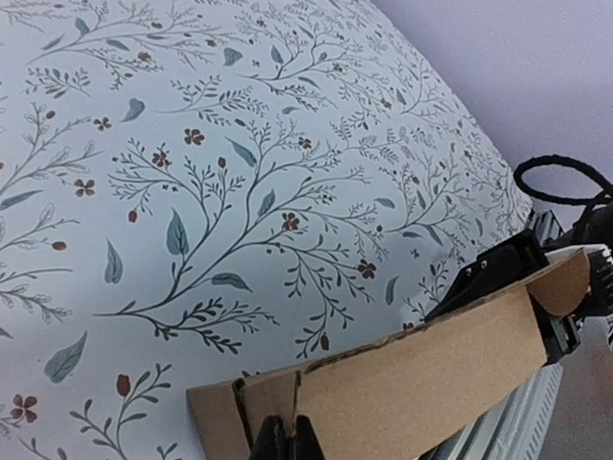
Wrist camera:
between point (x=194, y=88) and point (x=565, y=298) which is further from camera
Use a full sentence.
Given point (x=194, y=88) and point (x=565, y=298), the farther one from the lens is point (x=194, y=88).

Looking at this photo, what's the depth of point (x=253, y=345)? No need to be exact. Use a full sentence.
The depth at point (x=253, y=345) is 22 cm.

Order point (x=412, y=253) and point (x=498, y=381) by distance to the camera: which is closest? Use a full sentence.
In the comparison between point (x=412, y=253) and point (x=498, y=381), the closer to the camera is point (x=498, y=381).

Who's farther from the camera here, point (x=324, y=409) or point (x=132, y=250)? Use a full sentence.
Comparing point (x=324, y=409) with point (x=132, y=250), the object at greater depth is point (x=132, y=250).

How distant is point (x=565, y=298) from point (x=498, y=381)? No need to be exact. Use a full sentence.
The direct distance between point (x=498, y=381) and point (x=565, y=298) works out to 9 cm.

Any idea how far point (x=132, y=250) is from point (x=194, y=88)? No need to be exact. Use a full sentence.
Measured point to point, point (x=132, y=250) and point (x=194, y=88) are 16 cm apart.

